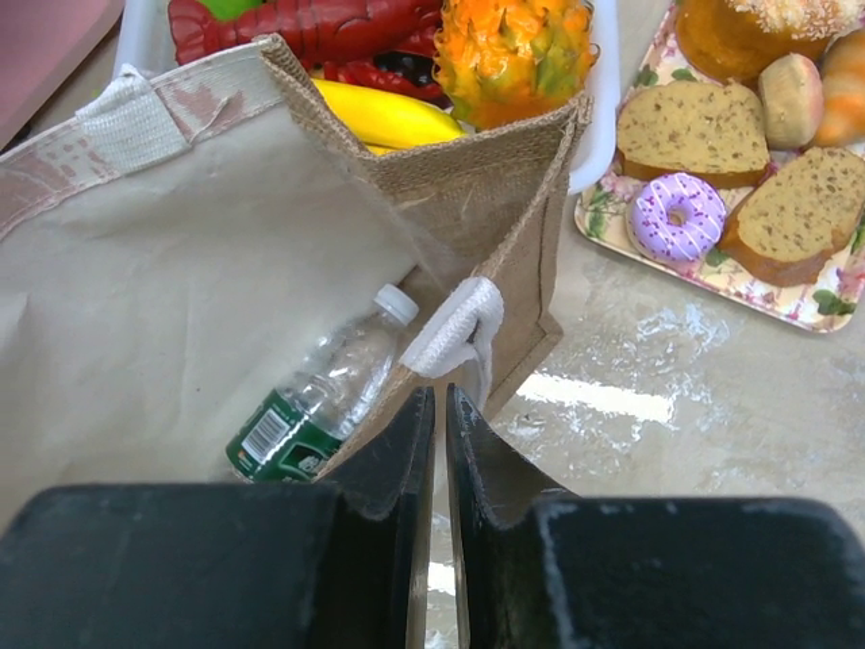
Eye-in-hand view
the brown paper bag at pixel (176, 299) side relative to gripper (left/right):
left
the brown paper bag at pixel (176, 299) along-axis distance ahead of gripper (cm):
13.5
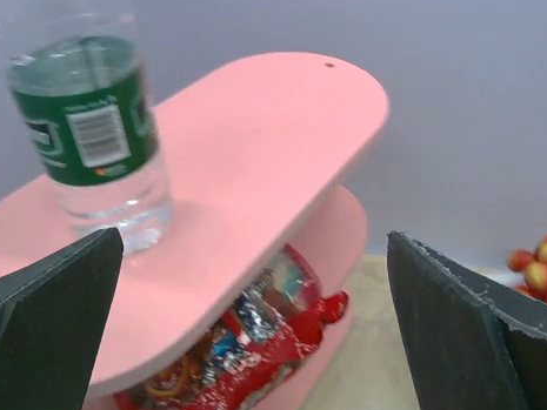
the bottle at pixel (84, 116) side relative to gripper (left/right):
left
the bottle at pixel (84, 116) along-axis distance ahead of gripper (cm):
7.9
